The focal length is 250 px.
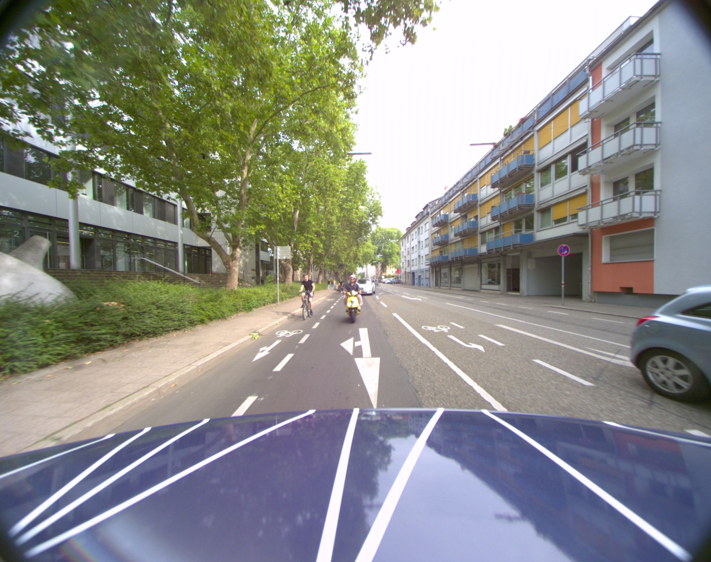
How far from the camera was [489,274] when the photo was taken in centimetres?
2955

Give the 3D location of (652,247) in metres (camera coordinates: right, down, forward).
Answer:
(12.62, -1.54, 10.65)

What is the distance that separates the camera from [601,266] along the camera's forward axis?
12.6m

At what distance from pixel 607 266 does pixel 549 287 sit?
6.98 meters

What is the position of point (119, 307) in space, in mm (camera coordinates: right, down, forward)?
(-5380, 536, 5654)

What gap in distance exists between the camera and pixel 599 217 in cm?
1159

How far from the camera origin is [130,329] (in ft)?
17.2

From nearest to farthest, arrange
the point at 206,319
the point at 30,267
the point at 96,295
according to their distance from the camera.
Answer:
the point at 30,267 < the point at 96,295 < the point at 206,319

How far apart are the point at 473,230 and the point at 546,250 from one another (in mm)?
9896

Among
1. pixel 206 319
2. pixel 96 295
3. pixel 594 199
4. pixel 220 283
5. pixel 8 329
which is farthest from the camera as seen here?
pixel 220 283

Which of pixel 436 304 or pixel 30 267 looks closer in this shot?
pixel 30 267

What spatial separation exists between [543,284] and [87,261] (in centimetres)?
3272

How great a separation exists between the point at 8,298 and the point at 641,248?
19676mm

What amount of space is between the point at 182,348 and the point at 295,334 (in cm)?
289

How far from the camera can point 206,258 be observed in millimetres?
29936

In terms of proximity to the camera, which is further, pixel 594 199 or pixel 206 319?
pixel 594 199

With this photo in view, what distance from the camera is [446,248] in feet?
114

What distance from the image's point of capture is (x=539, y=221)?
17.2 meters

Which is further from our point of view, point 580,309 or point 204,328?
point 580,309

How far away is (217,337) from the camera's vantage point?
686cm

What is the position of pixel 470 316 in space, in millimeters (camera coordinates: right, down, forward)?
(4525, 1290, 9948)

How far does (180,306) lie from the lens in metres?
6.92

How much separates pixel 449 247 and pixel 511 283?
509 inches
